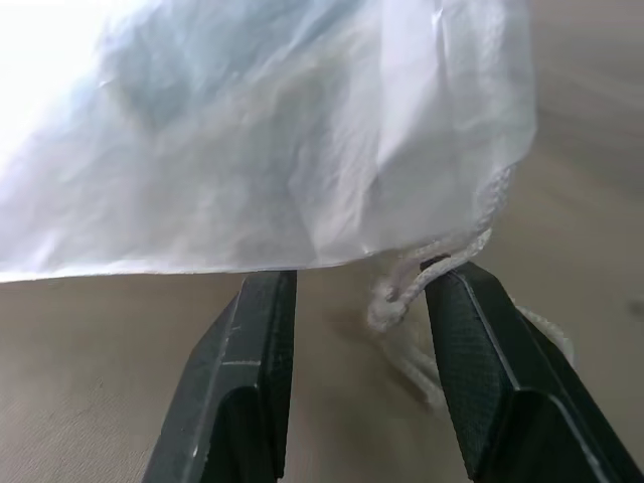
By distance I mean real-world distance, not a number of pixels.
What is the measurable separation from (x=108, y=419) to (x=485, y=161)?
0.326ft

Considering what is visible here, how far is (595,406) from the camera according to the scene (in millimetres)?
59

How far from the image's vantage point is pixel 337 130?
0.079m

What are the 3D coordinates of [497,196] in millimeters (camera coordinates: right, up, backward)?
(34, 9, -77)

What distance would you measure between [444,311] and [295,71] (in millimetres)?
59

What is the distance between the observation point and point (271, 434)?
0.213ft

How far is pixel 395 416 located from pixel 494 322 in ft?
0.092

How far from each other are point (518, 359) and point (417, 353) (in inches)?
1.33

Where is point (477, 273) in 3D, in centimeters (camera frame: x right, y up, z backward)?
(3.2, -0.6, -8.2)

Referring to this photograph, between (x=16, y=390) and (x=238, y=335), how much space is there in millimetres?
67

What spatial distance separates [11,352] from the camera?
0.096 meters

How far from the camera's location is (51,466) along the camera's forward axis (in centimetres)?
8.5

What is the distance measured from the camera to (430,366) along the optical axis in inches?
3.50

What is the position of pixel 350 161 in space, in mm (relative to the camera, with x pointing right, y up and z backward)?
(6, 16, -78)

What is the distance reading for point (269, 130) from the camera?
0.080 m

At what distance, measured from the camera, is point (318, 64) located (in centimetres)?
7.9

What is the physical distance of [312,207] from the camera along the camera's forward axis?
0.263 feet

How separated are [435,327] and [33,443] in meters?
0.094
